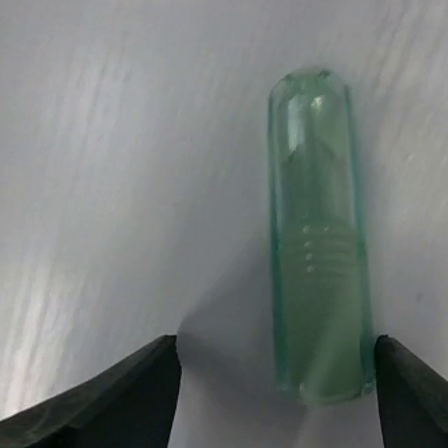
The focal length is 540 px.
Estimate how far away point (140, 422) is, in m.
0.108
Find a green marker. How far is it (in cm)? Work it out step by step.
Pixel: (325, 340)
Endpoints: (313, 70), (326, 404)
Size in pixels = sqrt((326 - 313)^2 + (404 - 70)^2) = 334 px
Physical size ≈ 8.5 cm
Depth = focal length * physical size / size in pixels = 540 * 8.5 / 334 = 13.7 cm
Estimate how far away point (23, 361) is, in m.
0.153
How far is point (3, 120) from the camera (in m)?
0.139
